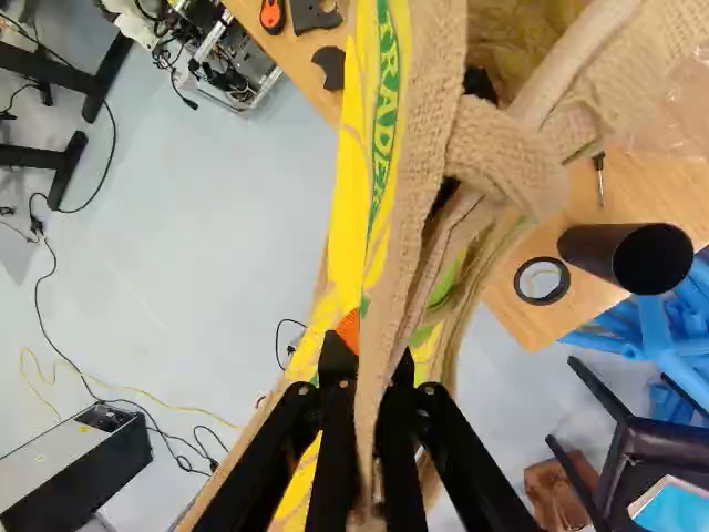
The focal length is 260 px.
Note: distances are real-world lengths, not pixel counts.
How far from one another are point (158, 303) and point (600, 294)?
2.08 meters

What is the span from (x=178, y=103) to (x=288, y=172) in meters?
0.67

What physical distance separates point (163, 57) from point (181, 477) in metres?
2.58

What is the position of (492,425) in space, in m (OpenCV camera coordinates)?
(0.659, 0.755, 1.353)

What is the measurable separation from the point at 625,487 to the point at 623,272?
0.94 meters

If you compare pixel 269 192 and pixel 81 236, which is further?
pixel 81 236

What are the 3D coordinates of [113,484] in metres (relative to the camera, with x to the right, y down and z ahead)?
(-1.681, 1.387, 1.713)

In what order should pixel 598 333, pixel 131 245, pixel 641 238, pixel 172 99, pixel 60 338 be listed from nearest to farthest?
pixel 641 238, pixel 598 333, pixel 172 99, pixel 131 245, pixel 60 338

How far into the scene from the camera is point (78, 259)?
5.687 feet

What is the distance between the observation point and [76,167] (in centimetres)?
157.1

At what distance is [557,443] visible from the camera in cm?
124.3

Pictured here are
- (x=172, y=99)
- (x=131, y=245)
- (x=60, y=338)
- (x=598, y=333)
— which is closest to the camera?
(x=598, y=333)

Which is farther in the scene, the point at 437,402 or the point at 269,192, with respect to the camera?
the point at 269,192

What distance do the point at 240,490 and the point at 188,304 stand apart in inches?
71.90

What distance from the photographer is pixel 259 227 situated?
138.6cm

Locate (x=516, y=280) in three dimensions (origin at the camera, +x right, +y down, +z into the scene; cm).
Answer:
(29.5, 0.6, 51.0)

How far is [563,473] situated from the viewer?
48.54 inches

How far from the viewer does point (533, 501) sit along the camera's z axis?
4.183 feet

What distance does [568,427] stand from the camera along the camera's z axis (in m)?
1.27

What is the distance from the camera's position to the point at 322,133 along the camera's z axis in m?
1.21

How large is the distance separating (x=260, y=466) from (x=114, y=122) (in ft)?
6.94

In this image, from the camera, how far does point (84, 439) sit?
1661 millimetres

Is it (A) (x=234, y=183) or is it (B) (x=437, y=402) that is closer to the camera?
(B) (x=437, y=402)
